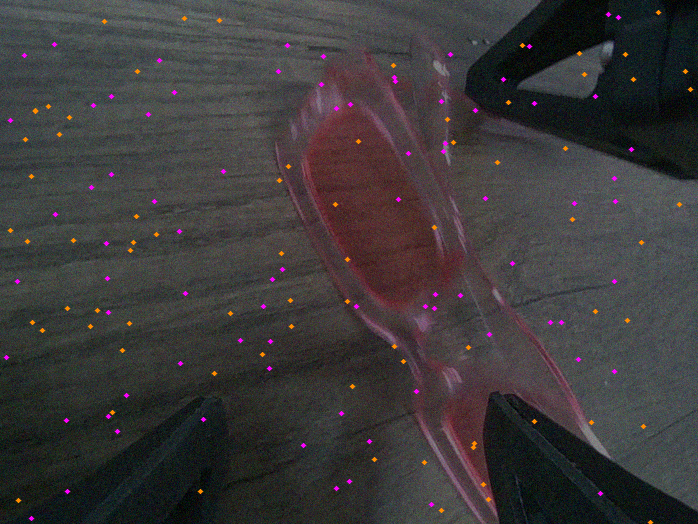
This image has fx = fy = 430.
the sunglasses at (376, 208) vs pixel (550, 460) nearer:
pixel (550, 460)
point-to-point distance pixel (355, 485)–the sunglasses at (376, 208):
0.080 meters
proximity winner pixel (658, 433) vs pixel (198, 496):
pixel (198, 496)
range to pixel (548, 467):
0.065 meters
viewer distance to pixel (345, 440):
0.111 meters
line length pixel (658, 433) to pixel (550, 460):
0.131 meters
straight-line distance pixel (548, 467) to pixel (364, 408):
0.058 meters
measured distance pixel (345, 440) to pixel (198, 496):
0.040 meters
